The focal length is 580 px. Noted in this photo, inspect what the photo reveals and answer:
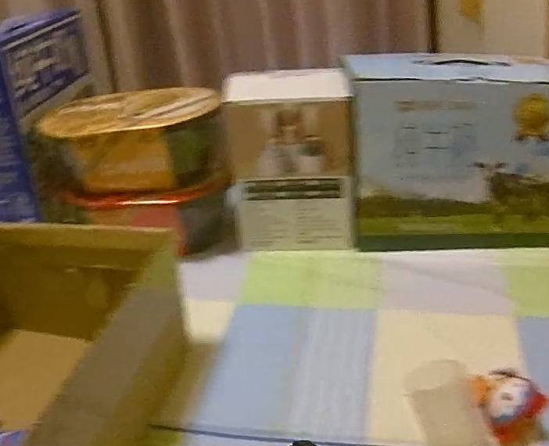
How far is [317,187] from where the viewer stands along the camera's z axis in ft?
2.110

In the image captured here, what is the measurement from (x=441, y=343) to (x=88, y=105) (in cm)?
46.7

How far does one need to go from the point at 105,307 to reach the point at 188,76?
46.05 inches

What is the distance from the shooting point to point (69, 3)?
1530mm

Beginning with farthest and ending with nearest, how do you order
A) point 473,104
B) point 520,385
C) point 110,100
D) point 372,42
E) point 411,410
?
point 372,42 > point 110,100 > point 473,104 > point 411,410 > point 520,385

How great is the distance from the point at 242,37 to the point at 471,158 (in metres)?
1.083

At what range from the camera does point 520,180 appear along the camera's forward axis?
2.051ft

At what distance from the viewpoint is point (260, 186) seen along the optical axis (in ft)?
2.114

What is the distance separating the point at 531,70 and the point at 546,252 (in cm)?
21.0

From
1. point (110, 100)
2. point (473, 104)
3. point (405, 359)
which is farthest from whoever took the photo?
point (110, 100)

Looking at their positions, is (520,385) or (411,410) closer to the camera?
(520,385)

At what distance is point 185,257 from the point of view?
679 millimetres

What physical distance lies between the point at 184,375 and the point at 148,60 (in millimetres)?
1219

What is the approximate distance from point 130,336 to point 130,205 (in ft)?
0.845

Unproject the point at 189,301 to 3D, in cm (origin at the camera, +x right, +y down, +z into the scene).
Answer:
(-8.8, 8.2, 60.2)

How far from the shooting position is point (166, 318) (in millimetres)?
463

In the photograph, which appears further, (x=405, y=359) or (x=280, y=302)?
(x=280, y=302)

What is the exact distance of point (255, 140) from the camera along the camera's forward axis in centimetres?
61.9

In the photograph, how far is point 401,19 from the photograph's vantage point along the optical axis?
1.506m

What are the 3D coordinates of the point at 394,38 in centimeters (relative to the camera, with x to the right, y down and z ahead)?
(34.7, -50.9, 154.8)

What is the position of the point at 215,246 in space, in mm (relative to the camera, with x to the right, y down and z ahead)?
(-70, 28, 695)

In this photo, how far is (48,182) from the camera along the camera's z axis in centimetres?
64.9
